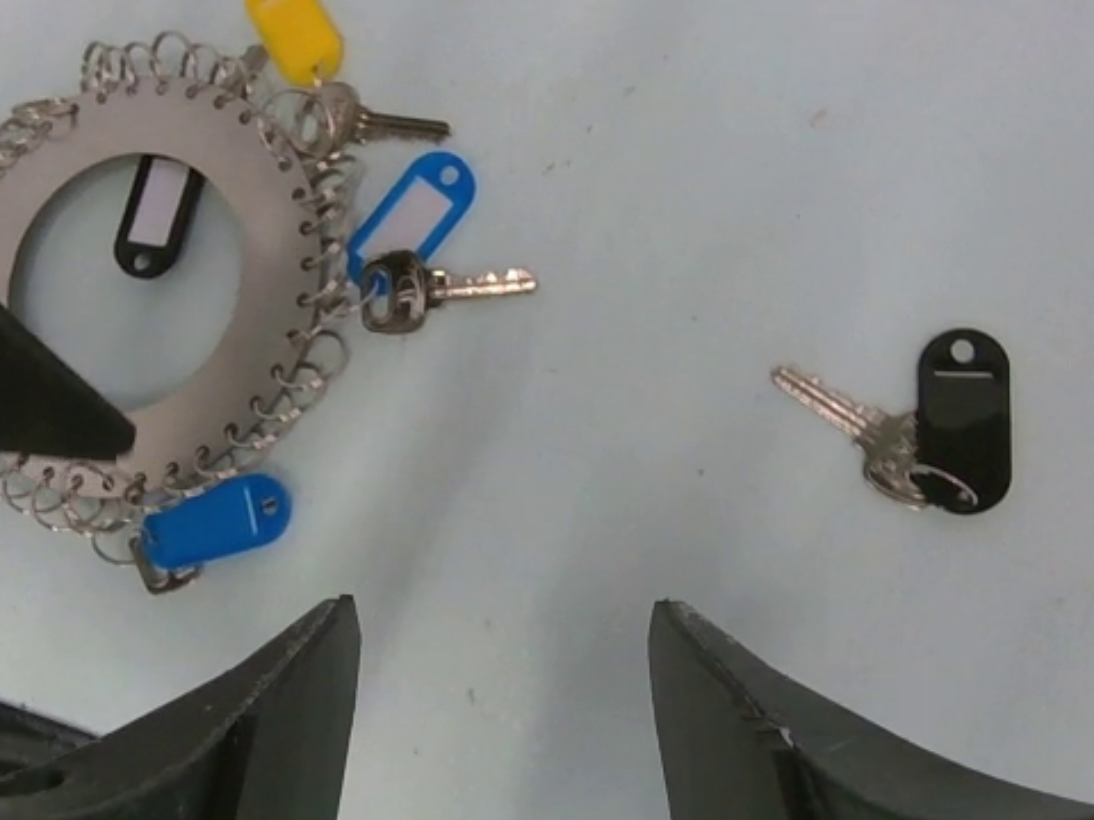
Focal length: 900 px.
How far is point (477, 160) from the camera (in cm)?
26.9
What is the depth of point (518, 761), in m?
0.243
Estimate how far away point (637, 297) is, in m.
0.252
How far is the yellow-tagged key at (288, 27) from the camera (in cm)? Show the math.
Physical size ≈ 2.3 cm
Edge pixels: (264, 42), (325, 7)
Size in pixels = √((325 - 264)² + (42 - 7)²) = 70 px
Distance from the camera = focal length × physical size / size in pixels = 900 × 2.3 / 70 = 29.6 cm
